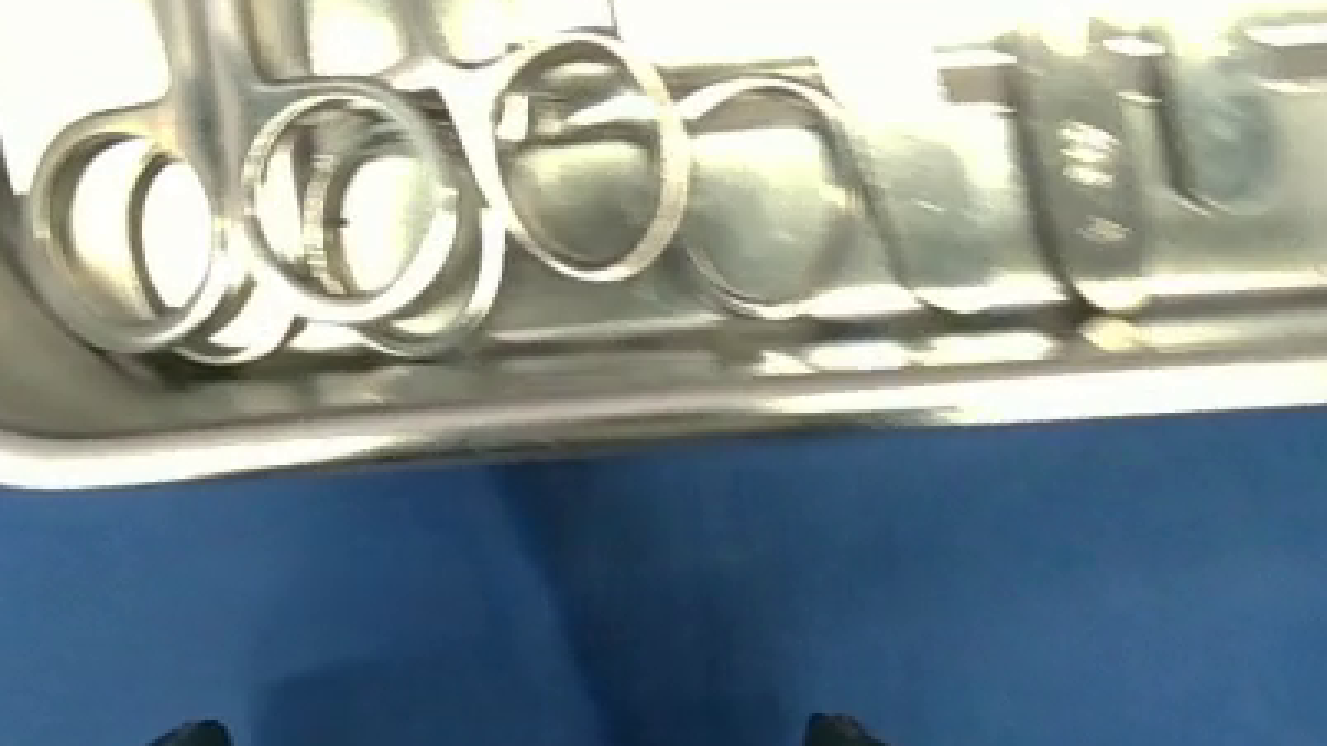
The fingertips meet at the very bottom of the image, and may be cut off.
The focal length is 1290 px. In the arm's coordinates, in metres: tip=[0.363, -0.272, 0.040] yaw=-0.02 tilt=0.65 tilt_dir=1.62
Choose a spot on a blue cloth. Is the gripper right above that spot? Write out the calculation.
Blue cloth: at (1282, 668)
Going straight down, the gripper lands at: (533, 685)
Offset right in the image ≈ 0.097 m
Offset up in the image ≈ 0.004 m
Image right, in the arm's axes = (cos(yaw), sin(yaw)) = (cos(-0.02), sin(-0.02)) = (1.000, -0.020)
Image up, in the arm's axes = (-sin(yaw), cos(yaw)) = (0.020, 1.000)
Move = offset right × image right + offset up × image up = 0.097 × (1.000, -0.020) + 0.004 × (0.020, 1.000) = (0.097, 0.002) m
Goal = tip + move = (0.363, -0.272) + (0.097, 0.002) = (0.460, -0.270) m
Distance to move = √(0.097² + 0.002²) = 0.097 m
Lined up (within 0.02 m)? 0.097 ≥ 0.02, so no
